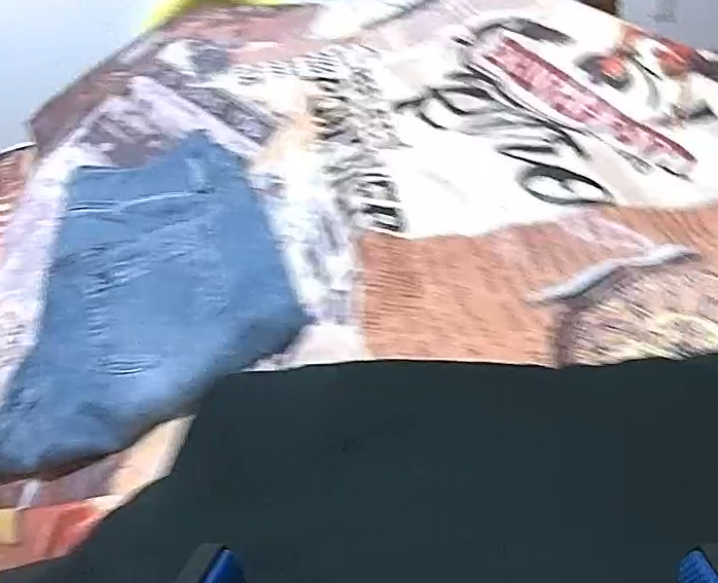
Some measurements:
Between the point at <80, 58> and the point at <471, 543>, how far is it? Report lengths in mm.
1537
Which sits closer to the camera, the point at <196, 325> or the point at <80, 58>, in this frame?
point at <196, 325>
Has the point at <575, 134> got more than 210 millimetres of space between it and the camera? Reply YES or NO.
YES
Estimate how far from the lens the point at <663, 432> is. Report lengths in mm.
230
